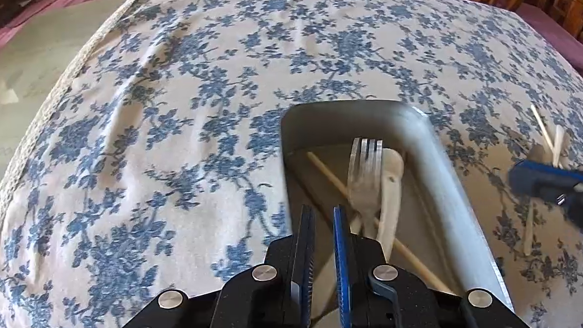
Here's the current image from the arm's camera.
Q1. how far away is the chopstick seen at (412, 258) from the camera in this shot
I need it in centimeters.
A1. around 21 cm

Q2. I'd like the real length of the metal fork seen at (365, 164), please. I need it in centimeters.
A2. around 6 cm

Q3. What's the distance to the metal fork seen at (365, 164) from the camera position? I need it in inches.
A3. around 9 in

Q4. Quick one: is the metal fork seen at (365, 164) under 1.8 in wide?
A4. yes

